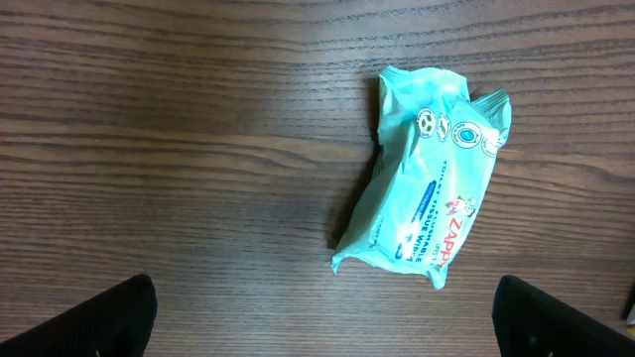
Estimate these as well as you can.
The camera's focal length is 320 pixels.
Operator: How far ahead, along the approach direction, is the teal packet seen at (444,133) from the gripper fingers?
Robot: 0.081 m
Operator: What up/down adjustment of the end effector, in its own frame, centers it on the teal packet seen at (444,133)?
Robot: 0.023 m up
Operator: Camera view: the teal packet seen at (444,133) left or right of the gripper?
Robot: Right
